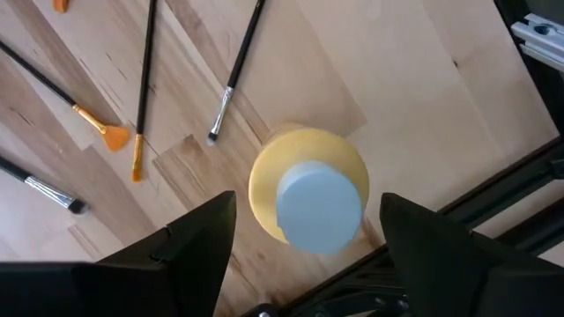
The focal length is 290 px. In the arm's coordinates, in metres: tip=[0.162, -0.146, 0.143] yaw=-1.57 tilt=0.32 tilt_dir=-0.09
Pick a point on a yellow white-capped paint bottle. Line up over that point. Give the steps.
Yellow white-capped paint bottle: pixel (308, 198)
Where the gripper would land: (310, 210)
Error right in the picture ≈ -0.003 m
Error up in the picture ≈ 0.008 m
Picture right, in the arm's axes = (cos(yaw), sin(yaw)) = (cos(-1.57), sin(-1.57)) = (0.001, -1.000)
Picture up, in the arm's axes = (-sin(yaw), cos(yaw)) = (1.000, 0.001)
Move = error right * picture right + error up * picture up = -0.003 * (0.001, -1.000) + 0.008 * (1.000, 0.001) = (0.008, 0.003) m
New position = tip + move = (0.162, -0.146) + (0.008, 0.003) = (0.170, -0.143) m
Distance to move = sqrt(0.008^2 + 0.003^2) = 0.009 m
Already lined up (within 0.02 m)? 0.009 < 0.02, so yes
